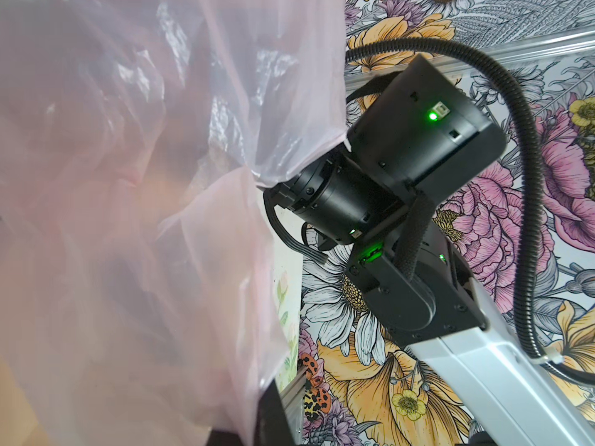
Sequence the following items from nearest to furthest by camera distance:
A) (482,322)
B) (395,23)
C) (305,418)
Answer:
(482,322), (395,23), (305,418)

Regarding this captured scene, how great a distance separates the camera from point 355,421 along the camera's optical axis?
76.1cm

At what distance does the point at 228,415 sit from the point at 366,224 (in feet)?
0.529

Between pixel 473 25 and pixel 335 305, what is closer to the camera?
pixel 473 25

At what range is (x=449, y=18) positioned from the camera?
1.990ft

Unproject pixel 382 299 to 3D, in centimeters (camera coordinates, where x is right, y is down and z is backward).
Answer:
(5.5, 4.7, -20.3)

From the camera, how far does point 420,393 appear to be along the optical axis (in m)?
0.720

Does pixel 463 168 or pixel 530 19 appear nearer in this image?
pixel 463 168

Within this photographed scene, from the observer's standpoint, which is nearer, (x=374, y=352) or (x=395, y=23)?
(x=395, y=23)

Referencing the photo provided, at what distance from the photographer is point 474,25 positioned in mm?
631

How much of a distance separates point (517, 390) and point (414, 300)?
0.103m

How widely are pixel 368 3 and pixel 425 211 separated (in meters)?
0.544

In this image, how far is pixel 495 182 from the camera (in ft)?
2.313

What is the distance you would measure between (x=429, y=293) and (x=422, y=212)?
0.171 ft

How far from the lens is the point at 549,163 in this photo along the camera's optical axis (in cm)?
67.8

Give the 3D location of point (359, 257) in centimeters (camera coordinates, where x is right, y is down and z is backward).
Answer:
(3.9, 2.1, -20.0)

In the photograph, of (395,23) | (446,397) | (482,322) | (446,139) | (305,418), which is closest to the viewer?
(446,139)

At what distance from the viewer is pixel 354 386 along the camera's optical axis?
76.8cm

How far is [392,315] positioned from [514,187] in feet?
2.106

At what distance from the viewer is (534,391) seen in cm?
22.9

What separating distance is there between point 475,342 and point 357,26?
2.026 feet

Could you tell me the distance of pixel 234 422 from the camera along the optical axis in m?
0.069

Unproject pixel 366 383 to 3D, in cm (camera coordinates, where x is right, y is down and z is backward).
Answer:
(16.3, 37.2, -75.9)
